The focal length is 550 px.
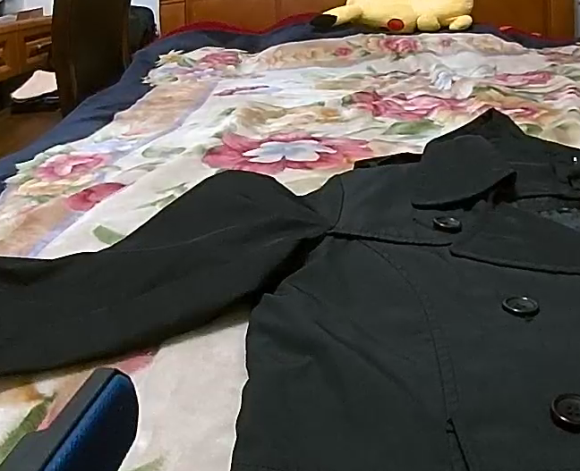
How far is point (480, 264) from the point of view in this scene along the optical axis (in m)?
0.375

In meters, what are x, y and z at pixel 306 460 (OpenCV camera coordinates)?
(0.005, 0.099, 0.228)

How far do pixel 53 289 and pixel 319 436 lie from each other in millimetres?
231

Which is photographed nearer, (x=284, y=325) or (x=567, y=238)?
(x=284, y=325)

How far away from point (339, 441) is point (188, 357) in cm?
11.1

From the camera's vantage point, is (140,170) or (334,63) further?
(334,63)

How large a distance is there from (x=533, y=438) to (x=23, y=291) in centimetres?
34.0

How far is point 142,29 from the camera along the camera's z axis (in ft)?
5.249

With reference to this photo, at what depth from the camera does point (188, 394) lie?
280 millimetres

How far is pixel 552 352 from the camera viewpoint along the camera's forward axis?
0.903 ft

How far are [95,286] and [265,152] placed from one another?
34.8cm

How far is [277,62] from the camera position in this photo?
134.6cm

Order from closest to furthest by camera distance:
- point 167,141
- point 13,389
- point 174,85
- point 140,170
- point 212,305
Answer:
point 13,389 < point 212,305 < point 140,170 < point 167,141 < point 174,85

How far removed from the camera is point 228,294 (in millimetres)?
354

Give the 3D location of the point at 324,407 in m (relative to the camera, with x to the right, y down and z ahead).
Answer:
(0.015, 0.083, 0.258)

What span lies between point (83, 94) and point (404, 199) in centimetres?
97.7

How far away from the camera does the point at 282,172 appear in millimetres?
596

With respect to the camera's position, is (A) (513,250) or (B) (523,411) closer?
(B) (523,411)

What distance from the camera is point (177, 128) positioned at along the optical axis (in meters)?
0.848

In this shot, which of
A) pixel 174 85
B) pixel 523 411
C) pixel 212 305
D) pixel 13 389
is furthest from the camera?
pixel 174 85

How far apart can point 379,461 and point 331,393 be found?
0.050m

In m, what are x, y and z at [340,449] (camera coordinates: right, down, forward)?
(0.021, 0.096, 0.233)

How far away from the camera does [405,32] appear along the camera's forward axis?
4.723 feet
